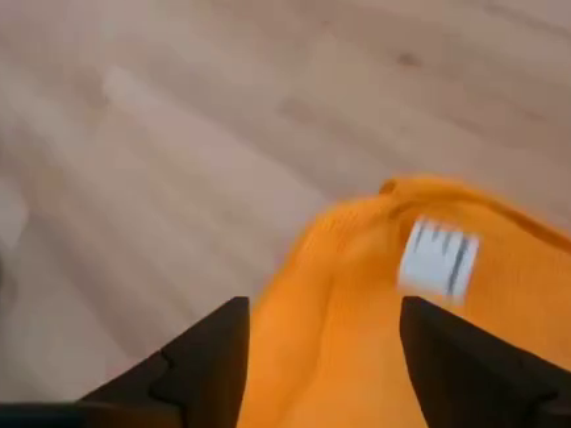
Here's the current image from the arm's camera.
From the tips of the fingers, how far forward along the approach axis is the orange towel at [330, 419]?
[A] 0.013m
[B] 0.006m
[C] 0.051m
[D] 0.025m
[C]
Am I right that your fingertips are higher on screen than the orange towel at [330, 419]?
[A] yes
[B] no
[A]
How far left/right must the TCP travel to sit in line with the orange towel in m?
0.007m right
